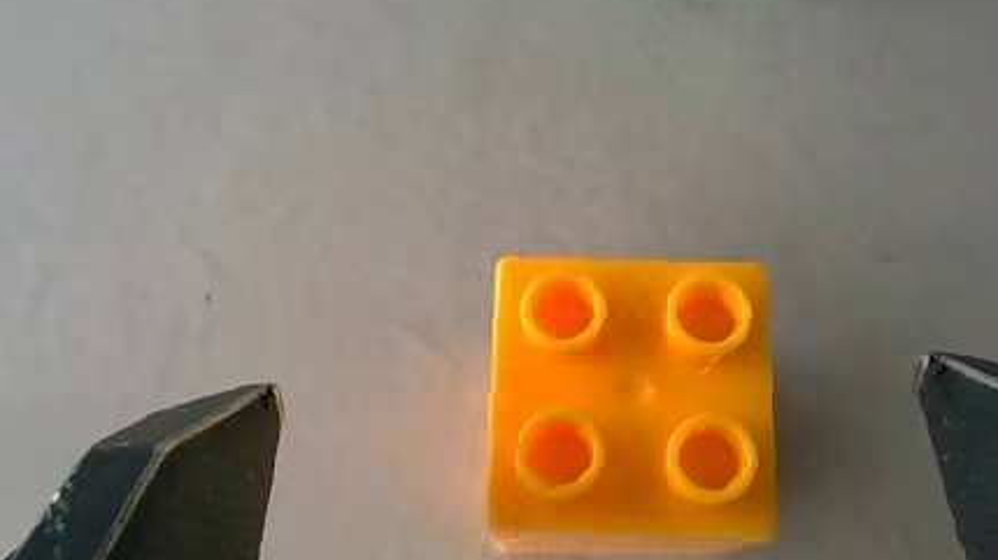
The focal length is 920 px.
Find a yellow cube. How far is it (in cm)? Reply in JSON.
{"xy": [629, 403], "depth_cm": 10.4}
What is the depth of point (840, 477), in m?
0.122
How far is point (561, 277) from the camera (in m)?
0.106
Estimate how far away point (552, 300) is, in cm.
10.7
